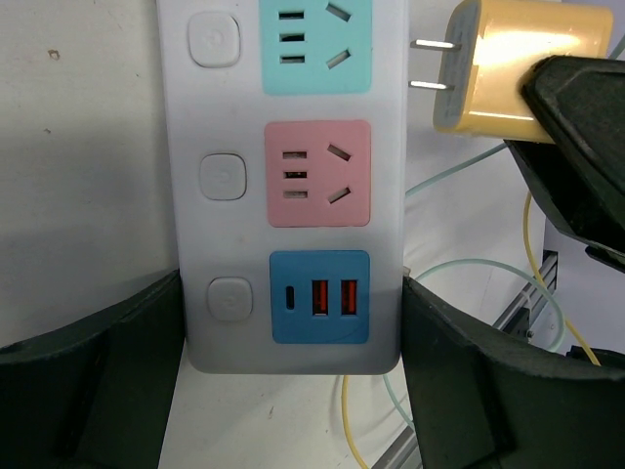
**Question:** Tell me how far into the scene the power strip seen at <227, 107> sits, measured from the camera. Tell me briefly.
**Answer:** The power strip seen at <227, 107> lies at roughly 12 centimeters from the camera.

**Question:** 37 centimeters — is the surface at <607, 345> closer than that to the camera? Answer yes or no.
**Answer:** No

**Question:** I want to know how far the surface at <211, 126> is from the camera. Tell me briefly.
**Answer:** From the lens, the surface at <211, 126> is about 12 centimeters away.

